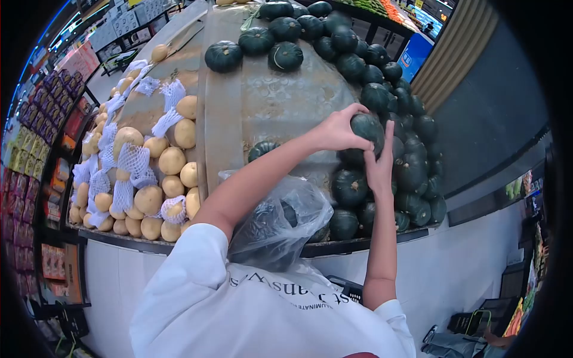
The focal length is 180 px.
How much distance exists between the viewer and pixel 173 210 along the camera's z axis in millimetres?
376

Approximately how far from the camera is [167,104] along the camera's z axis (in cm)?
42.1

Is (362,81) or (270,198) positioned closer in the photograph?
(270,198)

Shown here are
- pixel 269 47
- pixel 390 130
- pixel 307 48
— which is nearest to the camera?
pixel 390 130

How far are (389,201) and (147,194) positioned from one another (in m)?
0.563

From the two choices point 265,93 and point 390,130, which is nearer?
point 390,130

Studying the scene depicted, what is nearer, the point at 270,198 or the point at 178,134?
the point at 270,198

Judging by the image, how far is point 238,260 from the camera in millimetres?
327

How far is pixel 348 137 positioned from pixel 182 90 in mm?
452

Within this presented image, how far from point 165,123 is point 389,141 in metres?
0.511

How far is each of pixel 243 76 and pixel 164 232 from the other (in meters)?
0.470

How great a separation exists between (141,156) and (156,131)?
0.076 metres

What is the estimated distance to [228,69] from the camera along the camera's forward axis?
39.1 centimetres

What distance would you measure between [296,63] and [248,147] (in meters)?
0.265

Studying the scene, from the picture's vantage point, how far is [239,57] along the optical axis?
15.35 inches

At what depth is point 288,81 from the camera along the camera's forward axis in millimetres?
443

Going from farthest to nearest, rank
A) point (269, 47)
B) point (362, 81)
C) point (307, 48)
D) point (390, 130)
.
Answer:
point (362, 81), point (307, 48), point (269, 47), point (390, 130)

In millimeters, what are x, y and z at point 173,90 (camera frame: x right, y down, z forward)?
(-298, -282, 410)

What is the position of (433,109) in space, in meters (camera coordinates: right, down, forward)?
(0.648, -0.328, 0.499)

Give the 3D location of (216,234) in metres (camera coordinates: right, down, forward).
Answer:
(-0.084, 0.063, 0.240)

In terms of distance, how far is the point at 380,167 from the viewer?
31.7 cm

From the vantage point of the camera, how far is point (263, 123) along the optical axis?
457mm

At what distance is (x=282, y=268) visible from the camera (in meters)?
0.368
